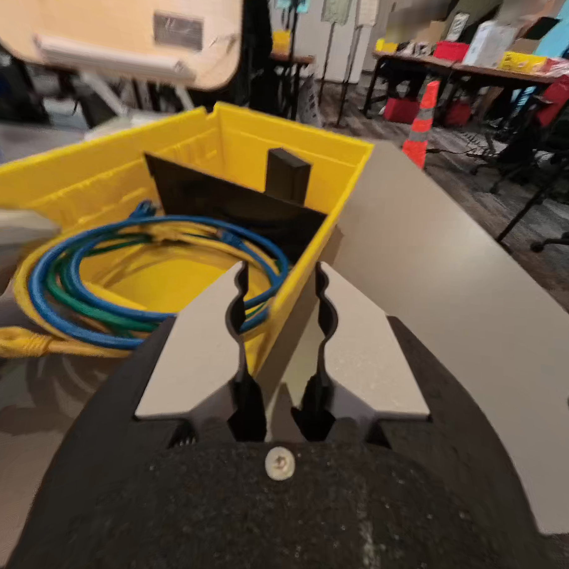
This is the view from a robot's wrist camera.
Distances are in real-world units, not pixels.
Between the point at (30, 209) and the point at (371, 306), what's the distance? ~24 cm
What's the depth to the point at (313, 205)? ~36 cm
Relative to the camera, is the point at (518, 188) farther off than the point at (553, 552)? Yes
